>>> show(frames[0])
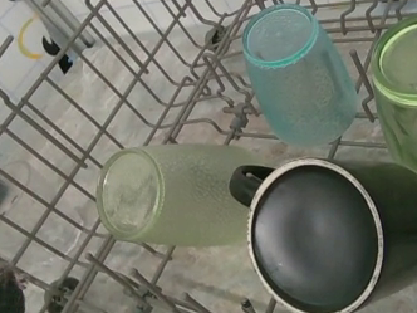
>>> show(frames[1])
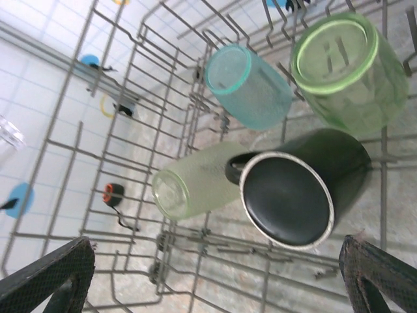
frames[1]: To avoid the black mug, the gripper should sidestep left.
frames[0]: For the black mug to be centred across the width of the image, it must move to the left.
